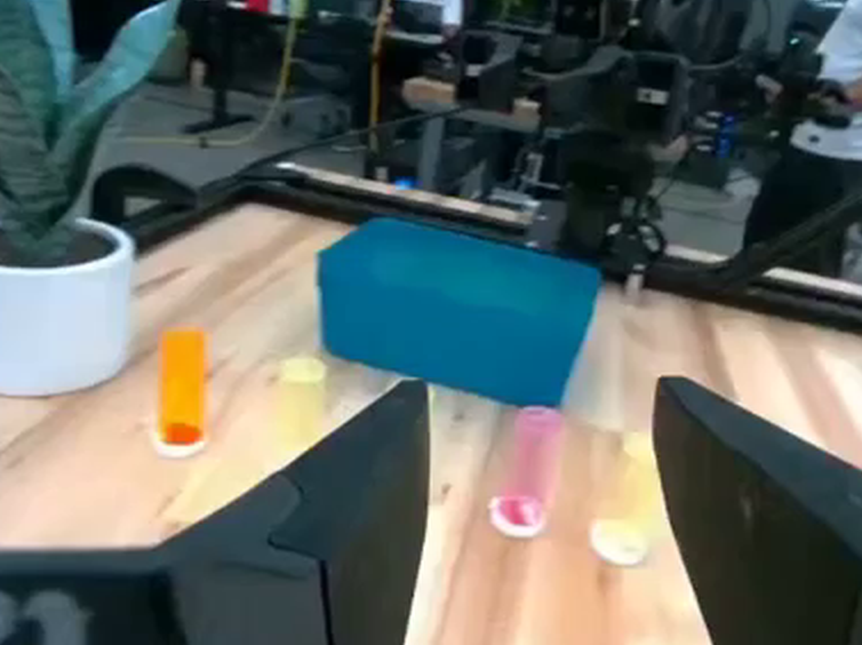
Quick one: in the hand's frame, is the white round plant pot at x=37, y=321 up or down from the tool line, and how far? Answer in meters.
down: 0.096 m
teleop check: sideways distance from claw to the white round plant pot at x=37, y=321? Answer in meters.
left: 0.247 m
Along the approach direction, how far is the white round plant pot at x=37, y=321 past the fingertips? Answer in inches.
approx. 10.3 in
